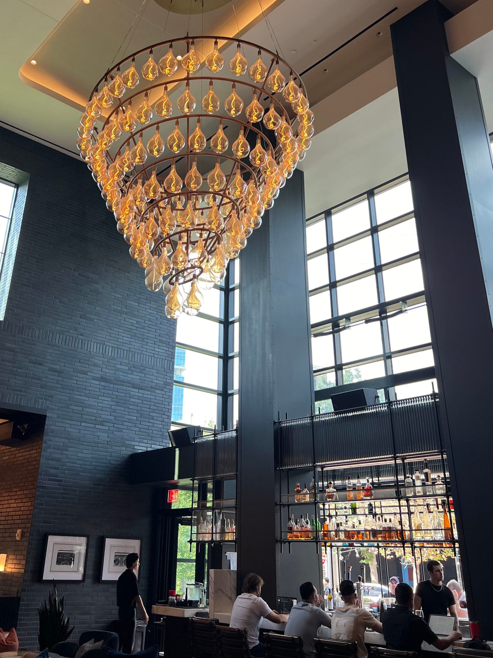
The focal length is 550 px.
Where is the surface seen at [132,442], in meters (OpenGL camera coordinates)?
(-1.95, -1.94, -9.44)

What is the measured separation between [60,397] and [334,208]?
20.0 ft

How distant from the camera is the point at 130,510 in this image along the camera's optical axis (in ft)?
29.8

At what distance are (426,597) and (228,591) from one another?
243cm

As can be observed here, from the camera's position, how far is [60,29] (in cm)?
761

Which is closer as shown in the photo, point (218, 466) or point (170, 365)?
point (218, 466)

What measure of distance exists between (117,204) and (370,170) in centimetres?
580

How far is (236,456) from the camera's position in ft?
24.2

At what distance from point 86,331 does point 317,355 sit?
4015 mm

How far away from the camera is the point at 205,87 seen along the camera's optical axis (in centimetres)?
847

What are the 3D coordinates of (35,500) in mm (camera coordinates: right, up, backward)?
(-3078, -2511, -8055)

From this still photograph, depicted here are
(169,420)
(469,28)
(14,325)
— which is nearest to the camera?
(469,28)

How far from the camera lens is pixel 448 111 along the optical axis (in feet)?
20.5

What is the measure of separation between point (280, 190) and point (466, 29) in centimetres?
338

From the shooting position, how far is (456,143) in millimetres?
6059

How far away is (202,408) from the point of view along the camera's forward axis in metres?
10.6

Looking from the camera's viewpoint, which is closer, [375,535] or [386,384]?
[375,535]

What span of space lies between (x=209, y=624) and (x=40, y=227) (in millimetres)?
6867

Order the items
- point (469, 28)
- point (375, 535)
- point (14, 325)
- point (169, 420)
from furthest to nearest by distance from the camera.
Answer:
1. point (169, 420)
2. point (14, 325)
3. point (469, 28)
4. point (375, 535)

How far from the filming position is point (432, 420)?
5.48 metres

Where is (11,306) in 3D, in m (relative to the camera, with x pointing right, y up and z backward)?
(-3.62, 0.35, -8.49)

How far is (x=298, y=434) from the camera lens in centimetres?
671

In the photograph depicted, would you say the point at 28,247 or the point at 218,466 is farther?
the point at 28,247
